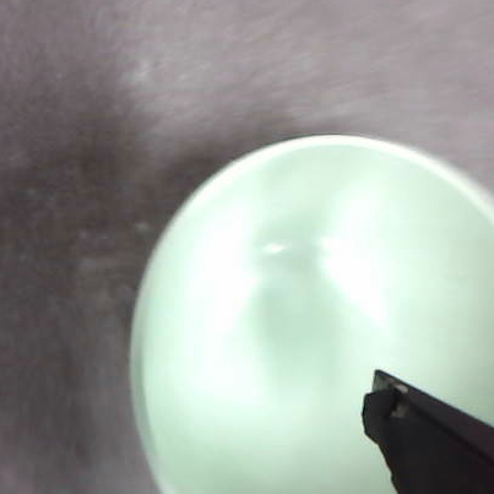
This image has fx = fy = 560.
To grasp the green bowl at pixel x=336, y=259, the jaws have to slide right.
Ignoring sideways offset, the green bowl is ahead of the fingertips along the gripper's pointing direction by 3.4 inches.
